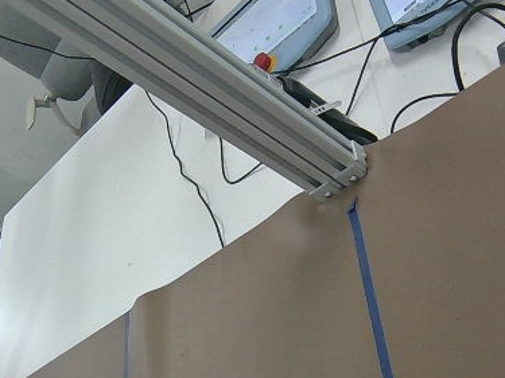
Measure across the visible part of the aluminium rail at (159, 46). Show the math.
Actual span ≈ 6.6 cm
Edges: (136, 83), (181, 13)
Span in the image = √((181 - 136)² + (83 - 13)²) = 83 px
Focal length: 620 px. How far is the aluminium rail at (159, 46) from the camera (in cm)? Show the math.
Depth = focal length · actual span / span in the image = 620 · 6.6 / 83 = 49.3 cm
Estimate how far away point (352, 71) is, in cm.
86.7
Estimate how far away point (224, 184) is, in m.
1.011
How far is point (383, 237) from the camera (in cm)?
59.3
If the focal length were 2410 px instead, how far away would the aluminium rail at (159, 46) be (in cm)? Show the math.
Depth = focal length · actual span / span in the image = 2410 · 6.6 / 83 = 191.6 cm
